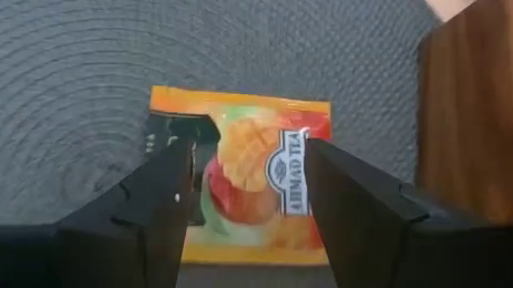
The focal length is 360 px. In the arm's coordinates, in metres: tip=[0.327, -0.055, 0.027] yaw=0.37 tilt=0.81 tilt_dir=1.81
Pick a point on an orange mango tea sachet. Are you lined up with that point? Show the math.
Orange mango tea sachet: pixel (244, 168)
Spot straight below the gripper: (234, 175)
Offset right in the picture ~ 0.003 m
Offset up in the picture ~ 0.003 m
Picture right, in the arm's axes = (cos(yaw), sin(yaw)) = (cos(0.37), sin(0.37)) = (0.932, 0.362)
Picture up, in the arm's axes = (-sin(yaw), cos(yaw)) = (-0.362, 0.932)
Move = offset right * picture right + offset up * picture up = 0.003 * (0.932, 0.362) + 0.003 * (-0.362, 0.932) = (0.002, 0.004) m
Goal = tip + move = (0.327, -0.055) + (0.002, 0.004) = (0.329, -0.051) m
Length of the move = sqrt(0.002**2 + 0.004**2) = 0.004 m
Lined up (within 0.02 m)? 0.004 < 0.02, so yes
